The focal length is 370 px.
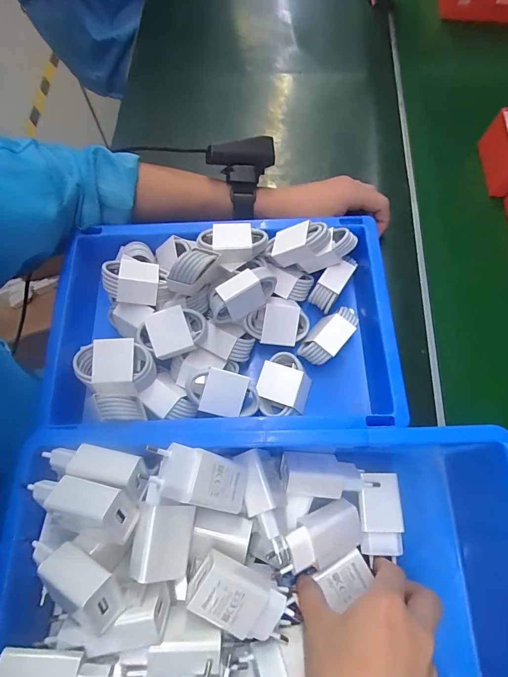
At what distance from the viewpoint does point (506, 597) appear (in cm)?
27.0

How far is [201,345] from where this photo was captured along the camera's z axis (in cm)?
35.5

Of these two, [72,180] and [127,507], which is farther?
[72,180]

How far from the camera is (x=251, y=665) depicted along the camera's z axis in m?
0.27

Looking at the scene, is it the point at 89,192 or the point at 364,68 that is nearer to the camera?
the point at 89,192

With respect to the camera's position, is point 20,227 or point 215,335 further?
point 215,335

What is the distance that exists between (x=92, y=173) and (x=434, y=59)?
0.64 metres

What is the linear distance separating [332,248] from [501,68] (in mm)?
577

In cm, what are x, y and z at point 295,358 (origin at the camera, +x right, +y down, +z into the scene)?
(4.0, 2.0, 36.5)

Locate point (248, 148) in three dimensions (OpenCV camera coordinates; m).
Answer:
(-0.005, -0.196, 0.385)

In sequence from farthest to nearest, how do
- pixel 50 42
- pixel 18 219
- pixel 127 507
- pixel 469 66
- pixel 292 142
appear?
pixel 50 42
pixel 469 66
pixel 292 142
pixel 18 219
pixel 127 507

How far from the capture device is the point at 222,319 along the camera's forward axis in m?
0.34

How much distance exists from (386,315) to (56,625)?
0.35 metres

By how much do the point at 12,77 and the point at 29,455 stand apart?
55.48 inches

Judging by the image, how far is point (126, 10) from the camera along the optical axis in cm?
73.4

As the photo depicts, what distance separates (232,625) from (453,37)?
86.4 centimetres

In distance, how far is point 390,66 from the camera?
51.9cm

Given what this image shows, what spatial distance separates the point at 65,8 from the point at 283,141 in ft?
2.04

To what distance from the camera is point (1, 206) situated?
0.911 ft

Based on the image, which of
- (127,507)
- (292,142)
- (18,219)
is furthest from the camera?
(292,142)

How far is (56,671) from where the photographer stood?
0.22 m

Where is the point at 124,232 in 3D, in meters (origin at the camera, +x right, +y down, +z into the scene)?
(-0.131, -0.107, 0.377)

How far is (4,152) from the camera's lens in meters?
0.30
